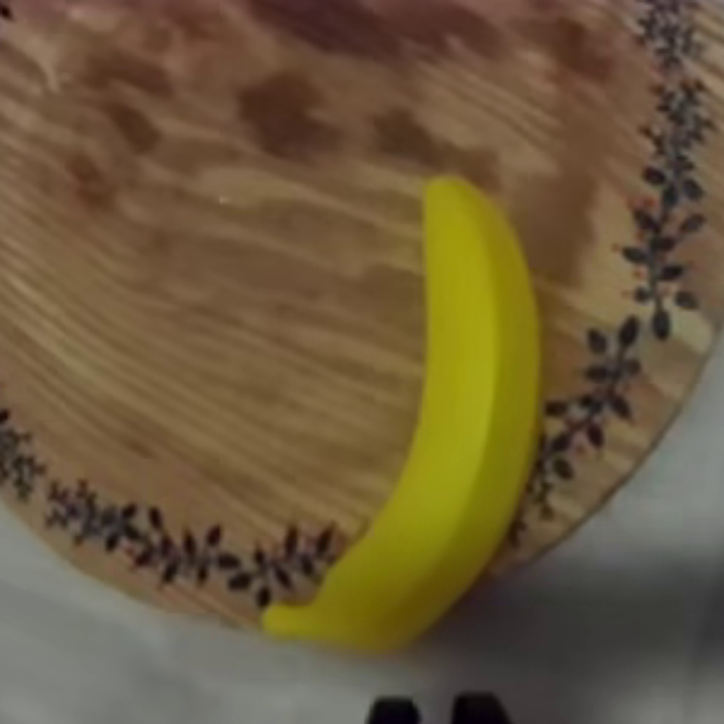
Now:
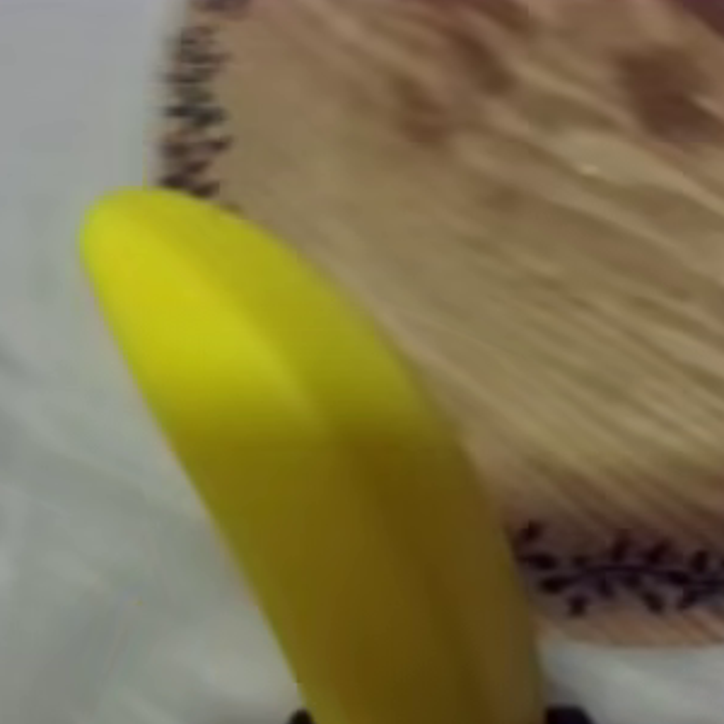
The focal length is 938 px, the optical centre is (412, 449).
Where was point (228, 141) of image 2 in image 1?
out of view
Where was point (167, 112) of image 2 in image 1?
out of view
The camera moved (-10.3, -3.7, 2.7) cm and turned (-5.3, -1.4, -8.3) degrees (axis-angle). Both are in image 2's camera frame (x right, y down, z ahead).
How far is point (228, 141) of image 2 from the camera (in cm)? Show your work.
In image 1: out of view, so can't triangulate
Depth ≈ 32.2 cm
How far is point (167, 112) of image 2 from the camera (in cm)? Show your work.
In image 1: out of view, so can't triangulate
Depth ≈ 32.8 cm
